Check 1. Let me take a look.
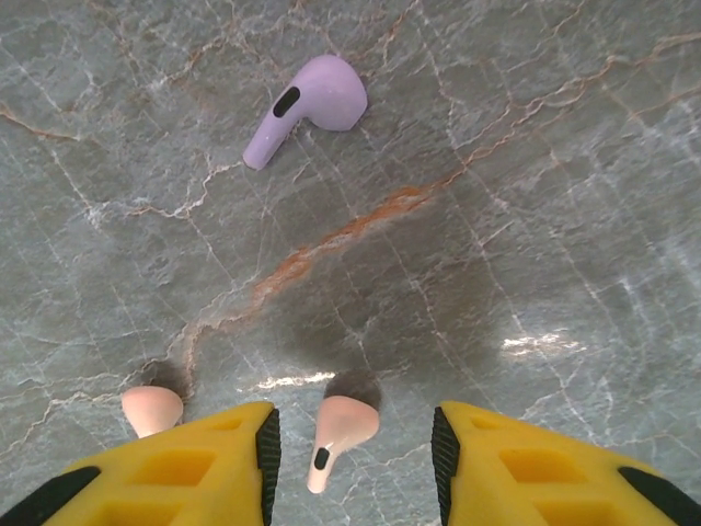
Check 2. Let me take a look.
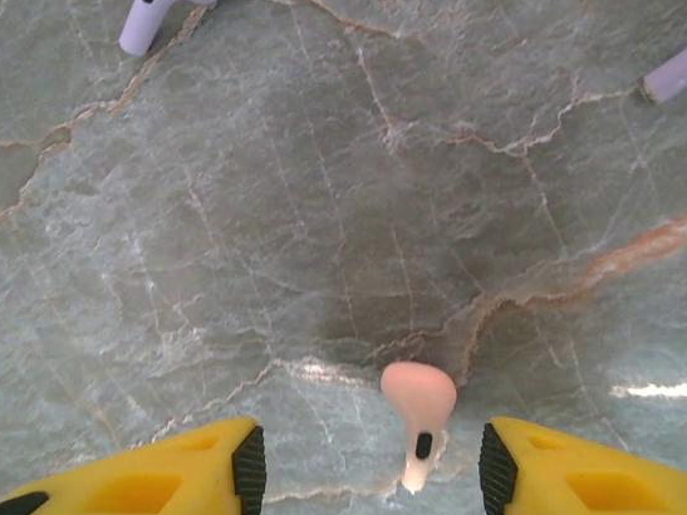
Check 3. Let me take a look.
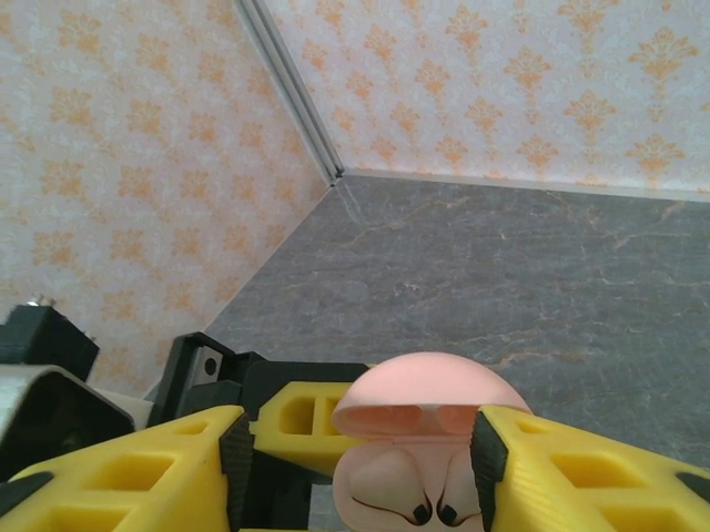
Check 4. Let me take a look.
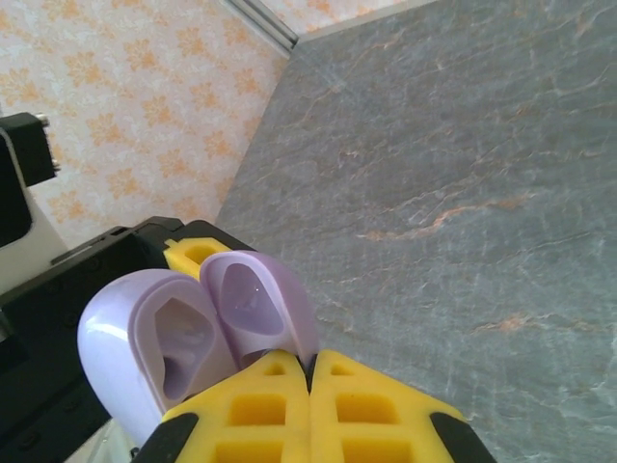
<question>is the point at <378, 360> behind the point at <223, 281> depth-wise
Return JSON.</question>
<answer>{"value": true}</answer>
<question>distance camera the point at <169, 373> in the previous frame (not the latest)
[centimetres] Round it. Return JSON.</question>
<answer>{"value_cm": 15}</answer>
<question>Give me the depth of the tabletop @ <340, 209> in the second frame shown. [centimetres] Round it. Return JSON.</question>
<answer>{"value_cm": 11}</answer>
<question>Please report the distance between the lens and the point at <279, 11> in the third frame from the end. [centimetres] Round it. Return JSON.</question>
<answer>{"value_cm": 11}</answer>
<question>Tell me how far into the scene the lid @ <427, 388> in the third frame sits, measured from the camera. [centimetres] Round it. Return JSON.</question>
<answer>{"value_cm": 10}</answer>
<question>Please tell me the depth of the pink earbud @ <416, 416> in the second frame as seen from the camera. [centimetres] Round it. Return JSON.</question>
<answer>{"value_cm": 10}</answer>
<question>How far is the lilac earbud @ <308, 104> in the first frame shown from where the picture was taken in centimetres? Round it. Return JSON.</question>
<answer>{"value_cm": 9}</answer>
